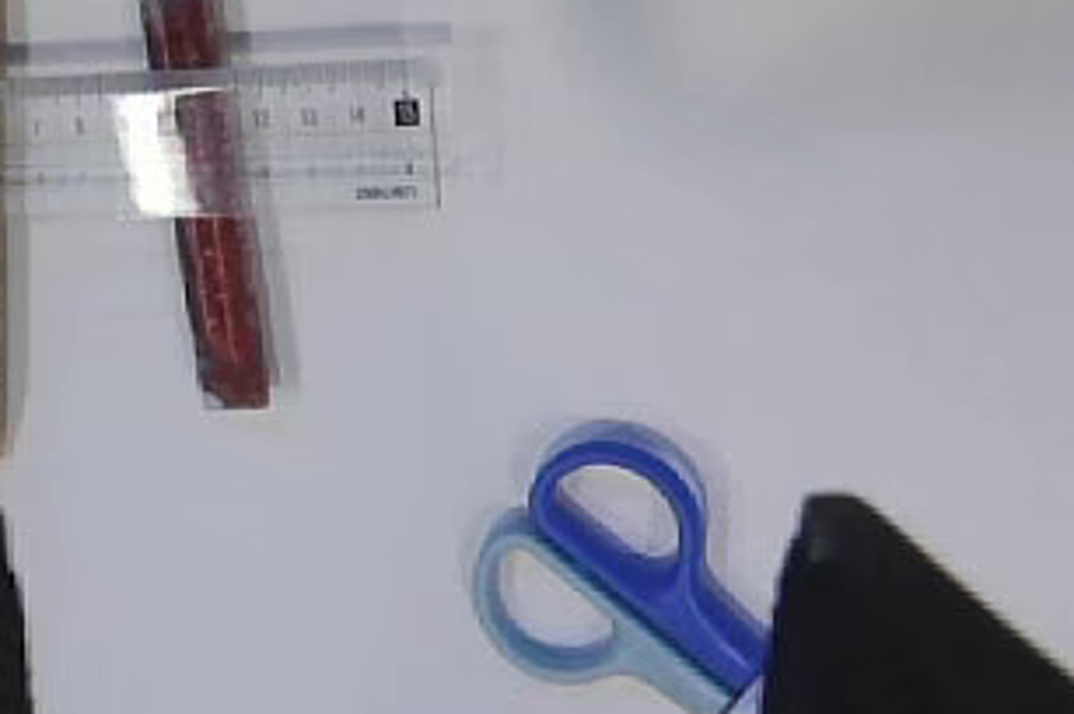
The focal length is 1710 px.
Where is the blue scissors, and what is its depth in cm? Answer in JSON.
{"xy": [680, 638], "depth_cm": 33.0}
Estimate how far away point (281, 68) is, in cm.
34.2
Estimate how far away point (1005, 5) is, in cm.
30.2
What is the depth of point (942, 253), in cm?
31.1
